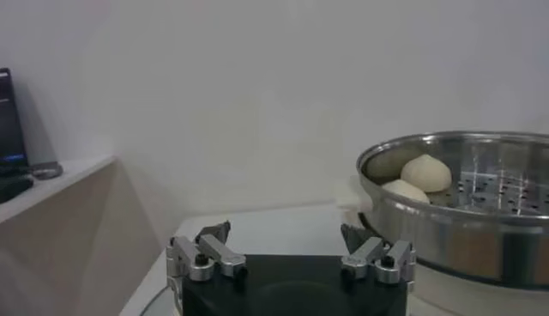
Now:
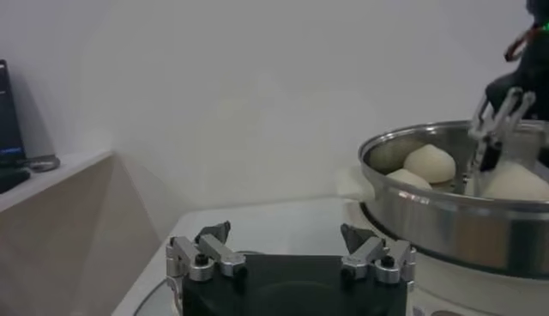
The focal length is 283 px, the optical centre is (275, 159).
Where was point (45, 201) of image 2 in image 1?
[46, 207]
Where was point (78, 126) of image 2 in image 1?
[80, 133]
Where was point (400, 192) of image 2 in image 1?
[396, 204]
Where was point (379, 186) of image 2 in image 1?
[376, 197]
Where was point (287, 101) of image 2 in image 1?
[287, 109]
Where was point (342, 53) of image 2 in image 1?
[341, 62]
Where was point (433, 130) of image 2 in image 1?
[429, 139]
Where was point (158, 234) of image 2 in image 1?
[159, 240]
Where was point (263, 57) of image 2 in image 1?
[263, 66]
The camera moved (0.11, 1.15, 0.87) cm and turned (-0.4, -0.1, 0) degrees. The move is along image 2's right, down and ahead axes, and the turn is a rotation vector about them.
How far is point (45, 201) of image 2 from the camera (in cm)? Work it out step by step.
Same point in image 1: (46, 207)
Lens distortion: small
With the camera's turn undone = (46, 207) rotated by (0.4, 0.1, 0) degrees = (47, 205)
Parallax in y = 205 − 201 = 4 px, too small to triangulate
Depth by eye ≈ 82.8 cm
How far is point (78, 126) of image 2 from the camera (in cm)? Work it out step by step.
Same point in image 1: (80, 133)
Lens distortion: small
With the camera's turn undone = (80, 133) rotated by (0.4, 0.1, 0) degrees = (81, 131)
Parallax in y = 131 − 126 = 5 px, too small to triangulate
Depth by eye ≈ 75.3 cm
